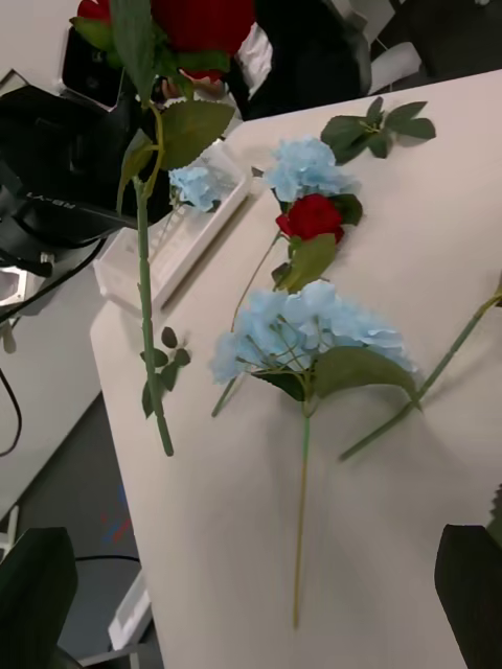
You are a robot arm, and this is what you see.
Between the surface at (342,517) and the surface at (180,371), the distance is 15.0 inches.
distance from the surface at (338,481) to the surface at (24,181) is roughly 12.8 inches
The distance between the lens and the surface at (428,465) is 12.1 inches.
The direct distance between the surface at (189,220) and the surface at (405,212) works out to 24.1 inches.
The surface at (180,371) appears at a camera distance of 25.9 inches.
